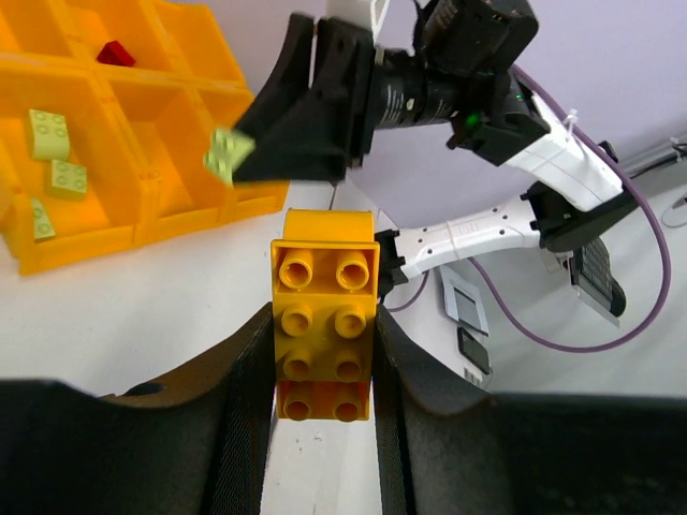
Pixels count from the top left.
the spot at pixel (160,111) range from camera: 53.9 cm
the spot at pixel (633,285) range from camera: 115.4 cm
the spot at pixel (365,241) range from camera: 12.6 cm
the spot at pixel (671,372) range from camera: 134.6 cm
